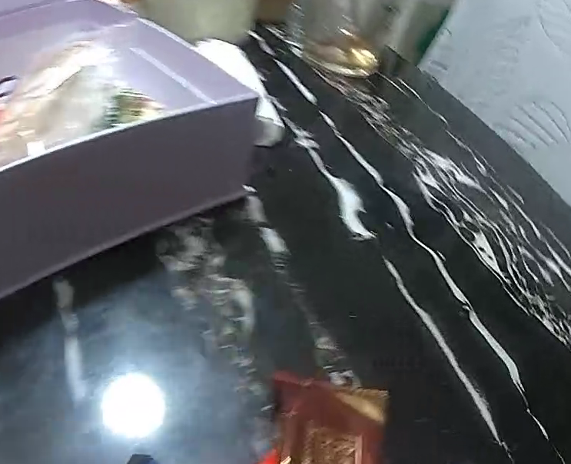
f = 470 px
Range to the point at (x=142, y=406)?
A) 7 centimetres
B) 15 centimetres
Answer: B
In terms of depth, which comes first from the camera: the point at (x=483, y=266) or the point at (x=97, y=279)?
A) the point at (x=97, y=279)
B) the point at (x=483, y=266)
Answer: A
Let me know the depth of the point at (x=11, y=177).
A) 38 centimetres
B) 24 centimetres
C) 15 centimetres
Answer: C
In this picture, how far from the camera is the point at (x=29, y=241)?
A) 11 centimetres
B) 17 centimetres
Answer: B
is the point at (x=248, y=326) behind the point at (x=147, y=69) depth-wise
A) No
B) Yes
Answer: A
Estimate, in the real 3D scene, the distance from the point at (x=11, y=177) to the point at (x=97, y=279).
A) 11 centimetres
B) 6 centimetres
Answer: B
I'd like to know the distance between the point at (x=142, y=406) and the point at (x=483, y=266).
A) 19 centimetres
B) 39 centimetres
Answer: A
